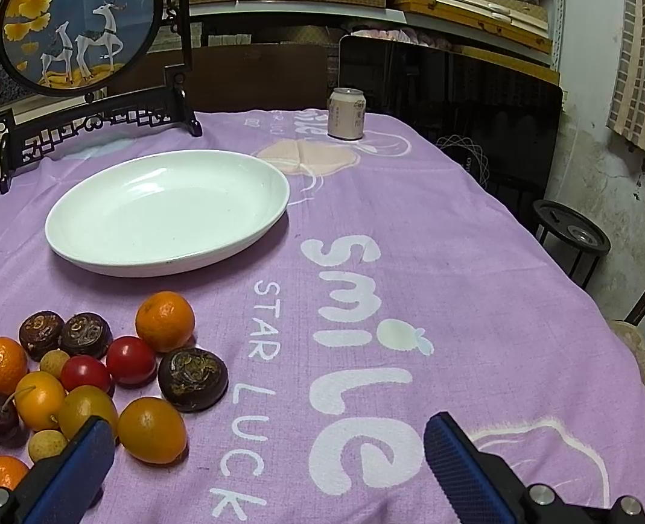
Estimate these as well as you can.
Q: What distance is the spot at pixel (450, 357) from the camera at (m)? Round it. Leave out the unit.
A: 0.24
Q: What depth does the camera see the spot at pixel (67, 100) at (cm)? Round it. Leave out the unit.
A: 105
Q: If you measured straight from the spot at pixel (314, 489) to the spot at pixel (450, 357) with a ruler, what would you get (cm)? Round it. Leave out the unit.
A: 13
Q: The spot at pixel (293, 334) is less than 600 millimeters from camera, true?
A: yes
